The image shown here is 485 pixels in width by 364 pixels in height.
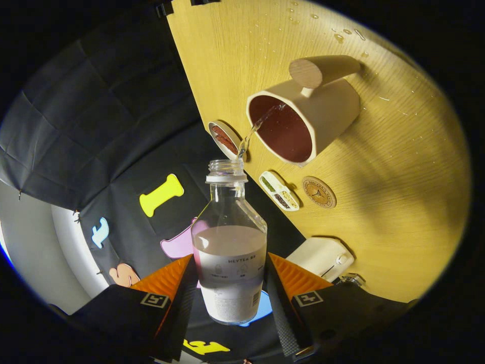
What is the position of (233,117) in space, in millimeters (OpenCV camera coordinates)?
(-25, -210, 441)

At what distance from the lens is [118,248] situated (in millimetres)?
751

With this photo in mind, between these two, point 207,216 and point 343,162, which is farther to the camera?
point 343,162

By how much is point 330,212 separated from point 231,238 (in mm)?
304

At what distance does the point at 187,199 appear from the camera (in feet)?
2.652

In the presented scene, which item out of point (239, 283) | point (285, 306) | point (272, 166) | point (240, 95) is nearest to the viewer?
point (285, 306)

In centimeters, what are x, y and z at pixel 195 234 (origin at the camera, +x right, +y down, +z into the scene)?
(-3.5, 4.5, 11.3)

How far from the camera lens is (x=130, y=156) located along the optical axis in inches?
36.42

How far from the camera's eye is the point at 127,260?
0.720m

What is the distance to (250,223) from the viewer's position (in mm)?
115

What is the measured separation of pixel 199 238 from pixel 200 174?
772 mm

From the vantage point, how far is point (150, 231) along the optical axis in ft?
2.528

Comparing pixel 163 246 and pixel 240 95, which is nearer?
pixel 240 95

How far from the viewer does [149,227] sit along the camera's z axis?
779 mm

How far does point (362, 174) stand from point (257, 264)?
18.2 centimetres

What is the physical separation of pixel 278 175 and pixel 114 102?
36.21 inches

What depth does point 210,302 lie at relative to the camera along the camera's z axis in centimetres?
10.8
